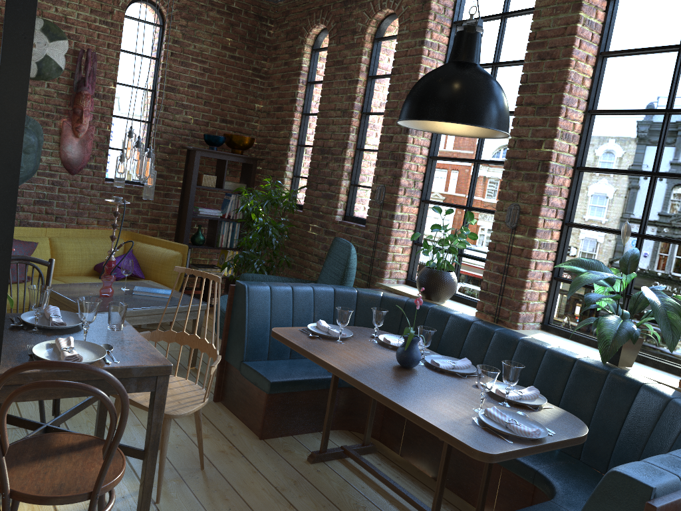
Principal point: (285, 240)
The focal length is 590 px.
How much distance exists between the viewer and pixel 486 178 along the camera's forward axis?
415cm

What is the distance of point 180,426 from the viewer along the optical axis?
135 inches

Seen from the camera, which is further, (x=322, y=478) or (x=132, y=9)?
(x=132, y=9)

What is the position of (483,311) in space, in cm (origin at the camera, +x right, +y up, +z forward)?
(128, -45, 376)

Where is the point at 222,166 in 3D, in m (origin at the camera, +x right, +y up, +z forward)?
(-0.63, 0.75, 5.94)

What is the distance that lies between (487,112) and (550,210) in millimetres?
1257

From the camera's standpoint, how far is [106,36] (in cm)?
538

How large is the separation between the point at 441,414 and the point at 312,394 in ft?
4.10

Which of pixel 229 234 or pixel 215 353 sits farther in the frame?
pixel 229 234

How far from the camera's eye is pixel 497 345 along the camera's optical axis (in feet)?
11.2

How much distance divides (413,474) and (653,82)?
2553mm

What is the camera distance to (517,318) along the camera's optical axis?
3544mm

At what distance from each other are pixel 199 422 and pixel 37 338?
0.91 m

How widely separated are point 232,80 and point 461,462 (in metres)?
4.40

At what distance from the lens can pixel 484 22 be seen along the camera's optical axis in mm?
4261

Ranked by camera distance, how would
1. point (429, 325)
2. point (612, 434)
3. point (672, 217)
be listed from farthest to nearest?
point (429, 325), point (672, 217), point (612, 434)

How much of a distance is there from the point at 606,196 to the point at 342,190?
2175mm

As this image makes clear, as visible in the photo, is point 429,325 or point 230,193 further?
point 230,193

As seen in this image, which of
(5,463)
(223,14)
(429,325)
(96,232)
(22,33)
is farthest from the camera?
(223,14)

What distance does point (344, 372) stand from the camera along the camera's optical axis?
2.76m

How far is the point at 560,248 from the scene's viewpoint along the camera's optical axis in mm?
3611

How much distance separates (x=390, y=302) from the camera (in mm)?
4018

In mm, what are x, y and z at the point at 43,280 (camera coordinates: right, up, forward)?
(-1269, -211, 3084)
